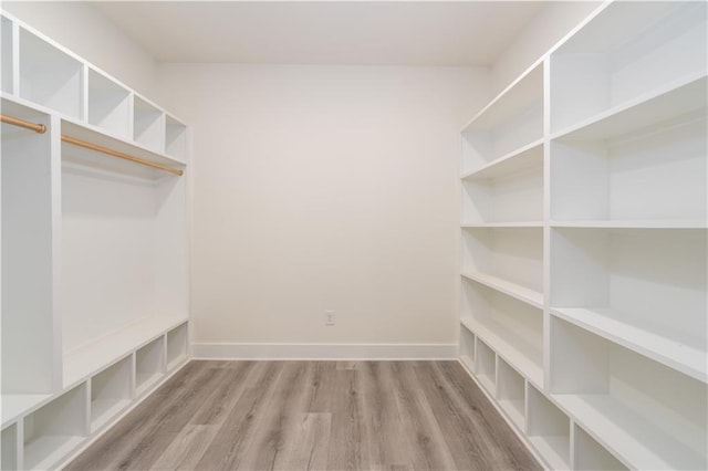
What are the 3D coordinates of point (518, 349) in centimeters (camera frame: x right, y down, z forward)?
(107, 75, 203)

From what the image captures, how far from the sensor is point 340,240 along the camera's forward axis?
2.77 metres

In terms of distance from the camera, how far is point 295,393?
7.13 feet

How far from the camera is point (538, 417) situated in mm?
1677

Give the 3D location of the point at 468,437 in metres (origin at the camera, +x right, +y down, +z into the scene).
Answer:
(0.63, 1.11, 1.72)

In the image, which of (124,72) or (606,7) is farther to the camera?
(124,72)

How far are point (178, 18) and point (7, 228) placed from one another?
1.68 metres

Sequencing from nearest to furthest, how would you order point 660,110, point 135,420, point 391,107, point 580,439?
point 660,110 → point 580,439 → point 135,420 → point 391,107

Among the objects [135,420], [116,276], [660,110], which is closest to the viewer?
[660,110]

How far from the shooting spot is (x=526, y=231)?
2.15m

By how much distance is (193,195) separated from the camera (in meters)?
2.75

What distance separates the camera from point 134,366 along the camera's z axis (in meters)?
1.98

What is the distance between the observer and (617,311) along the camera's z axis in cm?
142

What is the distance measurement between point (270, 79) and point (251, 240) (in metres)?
1.43

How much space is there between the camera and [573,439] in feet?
4.43

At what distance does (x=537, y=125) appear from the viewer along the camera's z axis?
2.00m

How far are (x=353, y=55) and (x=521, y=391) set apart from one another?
9.21 ft

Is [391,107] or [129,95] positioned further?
[391,107]

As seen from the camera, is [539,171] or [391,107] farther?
[391,107]

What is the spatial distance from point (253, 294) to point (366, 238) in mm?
1122

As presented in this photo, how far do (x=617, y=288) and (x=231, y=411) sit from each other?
2222mm

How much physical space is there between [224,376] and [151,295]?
946 mm

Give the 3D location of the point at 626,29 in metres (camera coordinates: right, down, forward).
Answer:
(1.12, -0.85, 1.28)
